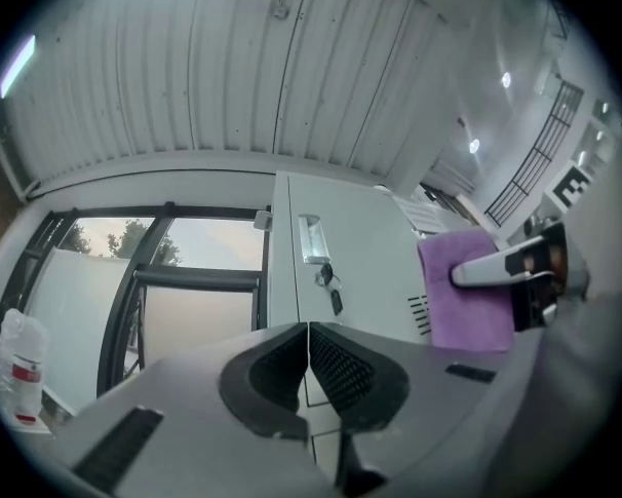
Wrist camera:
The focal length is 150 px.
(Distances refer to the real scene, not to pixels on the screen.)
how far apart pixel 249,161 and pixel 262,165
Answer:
4.1 inches
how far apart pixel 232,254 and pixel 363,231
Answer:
39.8 inches
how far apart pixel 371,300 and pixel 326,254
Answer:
3.7 inches
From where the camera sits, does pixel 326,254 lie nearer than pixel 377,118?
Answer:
Yes
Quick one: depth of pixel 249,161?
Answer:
42.2 inches
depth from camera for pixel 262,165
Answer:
44.0 inches
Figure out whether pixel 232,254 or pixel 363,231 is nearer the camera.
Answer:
Pixel 363,231
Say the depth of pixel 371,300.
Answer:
8.1 inches
